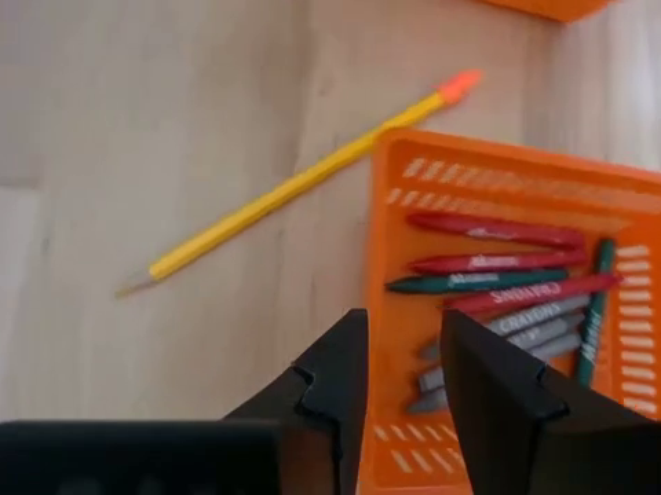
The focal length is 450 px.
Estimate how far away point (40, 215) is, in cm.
16.5
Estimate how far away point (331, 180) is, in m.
0.196
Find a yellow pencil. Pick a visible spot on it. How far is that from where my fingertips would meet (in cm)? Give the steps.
Where the fingertips would meet: at (411, 328), depth: about 10.9 cm
Yellow pencil: at (450, 91), depth: about 20.9 cm
Ahead = object depth - fingertip depth = 20.9 - 10.9 = 10.0 cm
Right of the fingertips: about 2.8 cm
Down from the fingertips: about -9.3 cm
Total distance = sqrt(ahead^2 + right^2 + down^2) = sqrt(10.0^2 + 2.8^2 + (-9.3)^2) = 13.9 cm
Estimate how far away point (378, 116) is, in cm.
20.6
